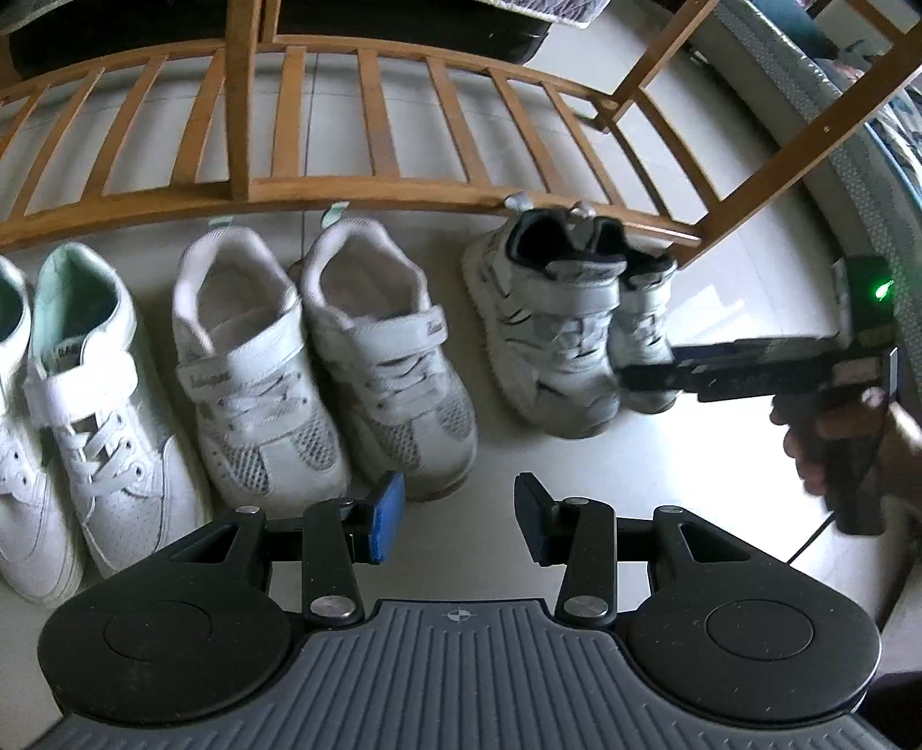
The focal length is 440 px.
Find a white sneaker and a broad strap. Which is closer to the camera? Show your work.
White sneaker: pixel (379, 332), depth ≈ 18.7 cm
Broad strap: pixel (212, 378), depth ≈ 16.1 cm
Compare the depths: 16.1 < 18.7
Closer: broad strap
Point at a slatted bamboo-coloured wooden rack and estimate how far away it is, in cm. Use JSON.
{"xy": [286, 188], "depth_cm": 21.9}
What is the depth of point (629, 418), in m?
0.317
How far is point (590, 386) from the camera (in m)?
0.257
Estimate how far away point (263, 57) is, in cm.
32.4
